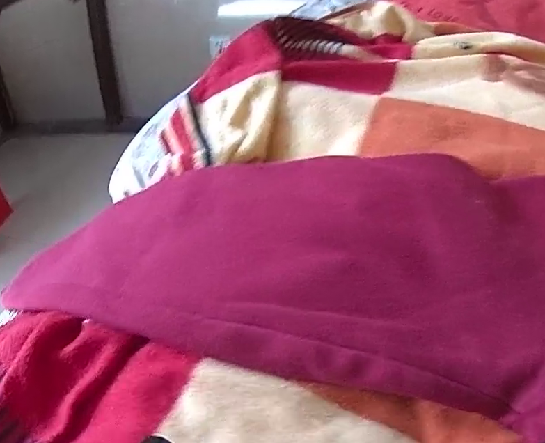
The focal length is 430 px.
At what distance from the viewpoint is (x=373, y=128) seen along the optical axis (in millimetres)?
287

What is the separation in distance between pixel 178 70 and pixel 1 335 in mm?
1434

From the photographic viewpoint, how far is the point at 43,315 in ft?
0.68

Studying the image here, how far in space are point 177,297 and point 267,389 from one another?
0.203 feet

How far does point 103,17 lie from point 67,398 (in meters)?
1.62

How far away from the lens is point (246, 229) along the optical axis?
0.732ft

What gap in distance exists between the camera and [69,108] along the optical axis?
1.74 meters

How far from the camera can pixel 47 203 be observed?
1.34 m

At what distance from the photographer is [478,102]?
30.6cm

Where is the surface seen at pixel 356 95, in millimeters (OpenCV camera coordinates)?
(61, -99, 318)

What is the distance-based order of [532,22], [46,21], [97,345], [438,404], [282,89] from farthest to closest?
1. [46,21]
2. [532,22]
3. [282,89]
4. [97,345]
5. [438,404]

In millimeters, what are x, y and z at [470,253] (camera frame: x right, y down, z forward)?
(93, 13, 187)

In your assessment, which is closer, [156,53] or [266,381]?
[266,381]

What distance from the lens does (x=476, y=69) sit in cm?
35.1

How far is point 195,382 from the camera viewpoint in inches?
6.71

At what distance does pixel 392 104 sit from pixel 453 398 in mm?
223

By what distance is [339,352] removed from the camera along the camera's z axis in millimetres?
165

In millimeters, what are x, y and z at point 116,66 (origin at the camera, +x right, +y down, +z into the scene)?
(-632, -637, 1553)

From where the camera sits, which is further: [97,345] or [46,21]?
[46,21]

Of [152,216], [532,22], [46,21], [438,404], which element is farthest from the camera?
[46,21]

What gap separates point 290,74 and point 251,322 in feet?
0.76

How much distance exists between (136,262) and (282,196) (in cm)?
8.7

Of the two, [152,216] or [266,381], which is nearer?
[266,381]
